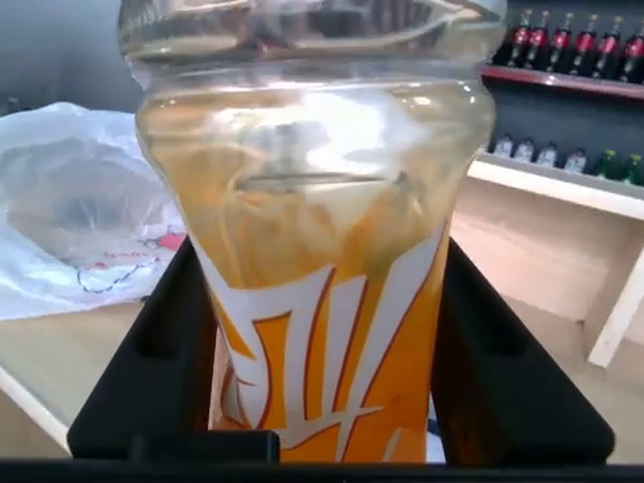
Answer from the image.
point <534, 74> z-depth	1712 millimetres
point-to-point distance point <561, 75>–point <530, 89>	154 millimetres
closer: point <4, 346> or point <569, 247>	point <4, 346>
true distance point <497, 412> to point <4, 346>	397 millimetres
point <530, 89>/point <497, 412> closer to camera	point <497, 412>
point <569, 247> → point <534, 74> length	1397 millimetres
